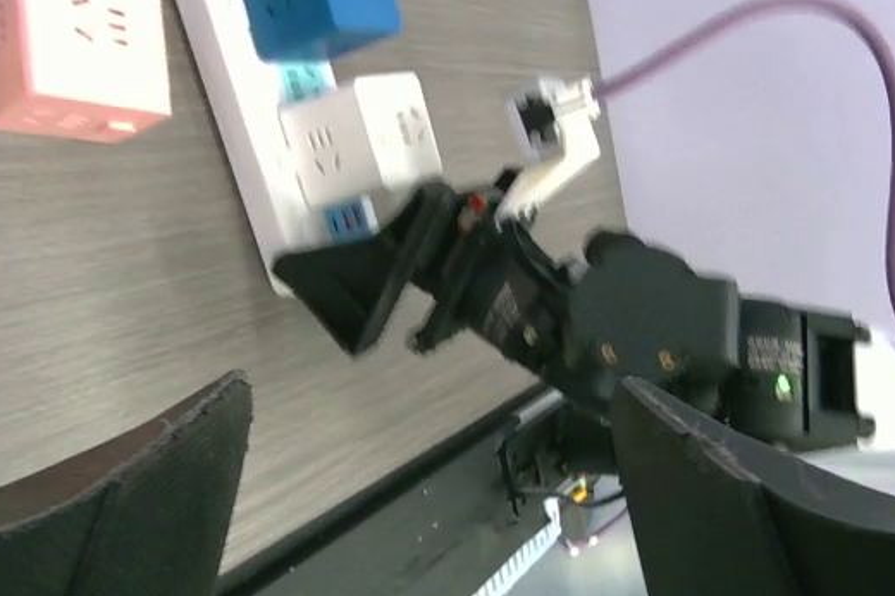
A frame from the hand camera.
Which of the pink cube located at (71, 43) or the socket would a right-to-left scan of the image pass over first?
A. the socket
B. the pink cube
A
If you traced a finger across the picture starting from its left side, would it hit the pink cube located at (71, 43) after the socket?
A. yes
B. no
B
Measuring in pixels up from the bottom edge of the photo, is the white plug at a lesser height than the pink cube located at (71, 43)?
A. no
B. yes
B
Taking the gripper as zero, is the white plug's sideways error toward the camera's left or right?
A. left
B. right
A
